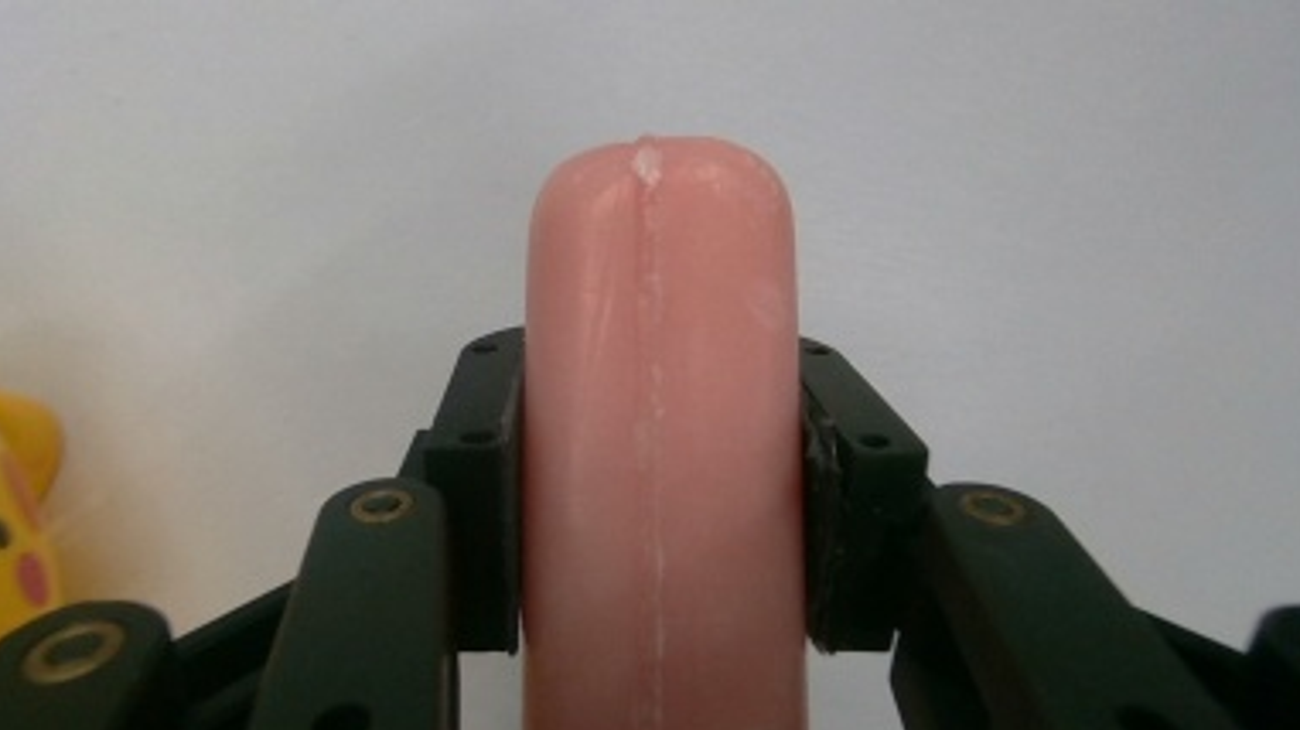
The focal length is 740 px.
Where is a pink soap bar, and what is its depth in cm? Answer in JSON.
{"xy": [663, 434], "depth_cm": 7.8}
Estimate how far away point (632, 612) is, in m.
0.077
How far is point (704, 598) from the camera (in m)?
0.077
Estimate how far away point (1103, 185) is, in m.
0.201
